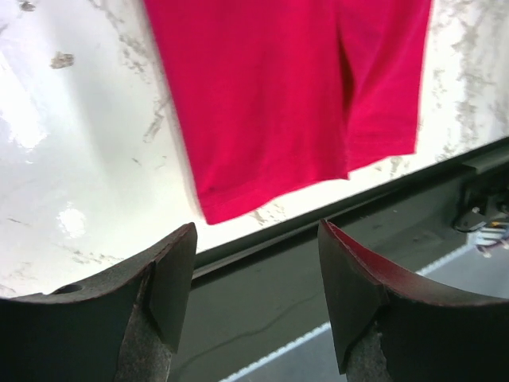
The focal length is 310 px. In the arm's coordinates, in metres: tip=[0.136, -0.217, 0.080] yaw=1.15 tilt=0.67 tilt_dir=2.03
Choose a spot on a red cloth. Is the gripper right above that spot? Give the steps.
Red cloth: pixel (296, 91)
Where the gripper would land: (210, 187)
Error right in the picture ≈ 0.065 m
Error up in the picture ≈ 0.058 m
Picture right, in the arm's axes = (cos(yaw), sin(yaw)) = (cos(1.15), sin(1.15)) = (0.408, 0.913)
Picture up, in the arm's axes = (-sin(yaw), cos(yaw)) = (-0.913, 0.408)
Move = error right × picture right + error up × picture up = 0.065 × (0.408, 0.913) + 0.058 × (-0.913, 0.408) = (-0.026, 0.083) m
Target = tip + move = (0.136, -0.217) + (-0.026, 0.083) = (0.110, -0.134) m
Distance to move = √((-0.026)² + 0.083²) = 0.087 m
Lined up (within 0.02 m)? 0.087 ≥ 0.02, so no
